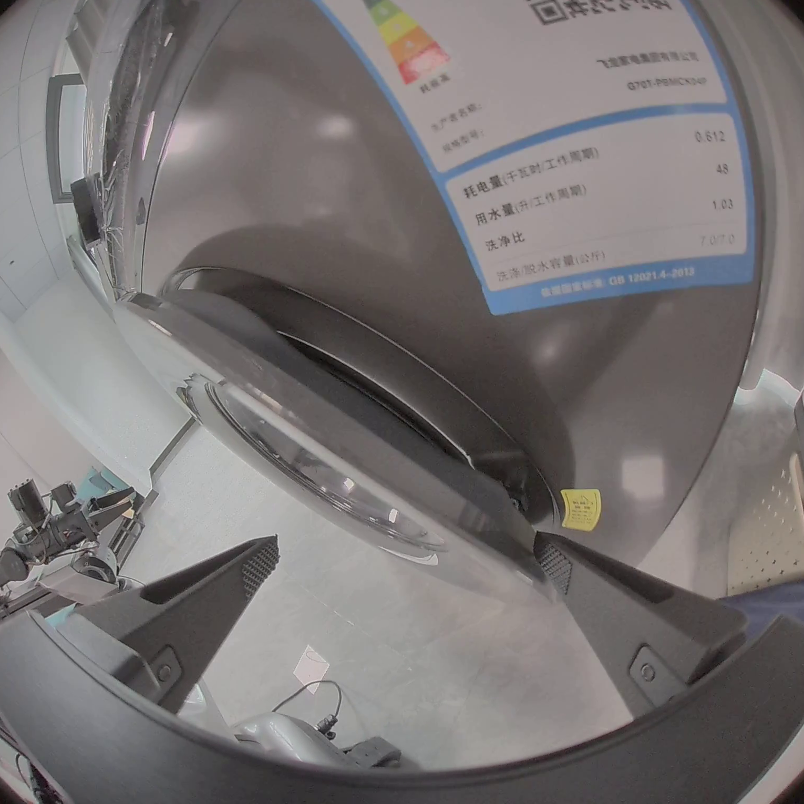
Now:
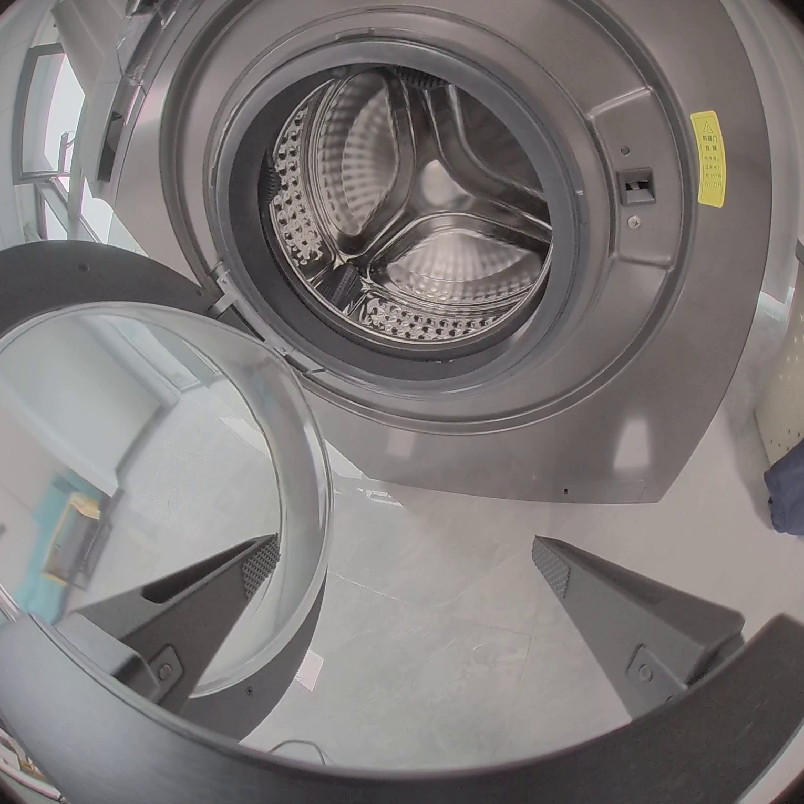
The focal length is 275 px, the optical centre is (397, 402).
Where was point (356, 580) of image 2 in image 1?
[348, 618]
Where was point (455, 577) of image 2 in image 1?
[423, 631]
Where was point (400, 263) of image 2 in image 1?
hidden
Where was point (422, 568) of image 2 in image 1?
[400, 619]
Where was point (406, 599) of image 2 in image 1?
[384, 641]
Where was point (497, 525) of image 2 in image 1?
[464, 596]
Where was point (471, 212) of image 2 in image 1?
hidden
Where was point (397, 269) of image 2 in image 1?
hidden
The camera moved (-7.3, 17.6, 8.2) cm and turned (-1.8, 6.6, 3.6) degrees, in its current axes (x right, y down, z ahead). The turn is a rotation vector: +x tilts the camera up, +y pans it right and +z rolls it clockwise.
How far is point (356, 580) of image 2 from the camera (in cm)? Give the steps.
In image 1: (348, 618)
Lens distortion: too large to triangulate
Depth by eye ≈ 50.8 cm
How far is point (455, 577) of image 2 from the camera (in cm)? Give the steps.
In image 1: (423, 631)
Lens distortion: too large to triangulate
Depth by eye ≈ 43.1 cm
